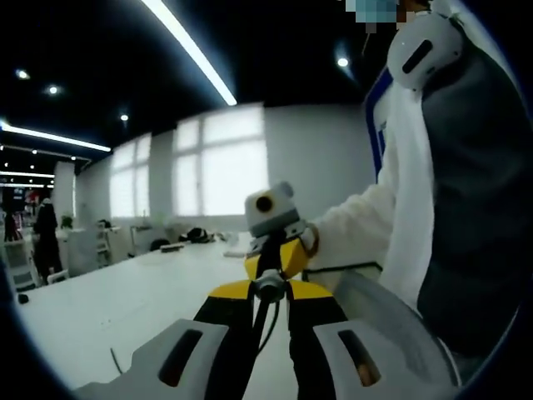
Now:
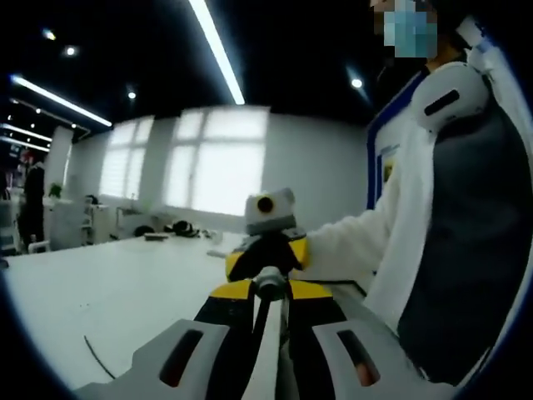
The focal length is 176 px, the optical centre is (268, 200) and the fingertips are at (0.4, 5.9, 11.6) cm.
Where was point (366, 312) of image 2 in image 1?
[380, 291]
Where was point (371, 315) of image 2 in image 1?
[387, 293]
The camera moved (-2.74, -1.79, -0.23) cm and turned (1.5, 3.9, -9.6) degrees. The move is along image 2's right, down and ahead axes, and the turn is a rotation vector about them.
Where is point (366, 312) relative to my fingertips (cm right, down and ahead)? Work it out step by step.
Match in image 1: (380, 291)
Lens distortion: too large to triangulate
Depth by eye ≈ 21.9 cm
Right of the camera ≈ 16.4 cm
Down from the camera ≈ 18.9 cm
From the fingertips = (right, down, depth) − fingertips = (16.4, 18.9, 21.9) − (0.4, 5.9, 11.6) = (16.0, 13.0, 10.3) cm
Between the fingers? no
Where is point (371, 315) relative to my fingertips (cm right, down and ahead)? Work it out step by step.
Match in image 1: (387, 293)
Lens distortion: too large to triangulate
Depth by eye ≈ 20.7 cm
Right of the camera ≈ 17.0 cm
Down from the camera ≈ 18.9 cm
From the fingertips = (right, down, depth) − fingertips = (17.0, 18.9, 20.7) − (0.4, 5.9, 11.6) = (16.6, 13.0, 9.1) cm
Between the fingers? no
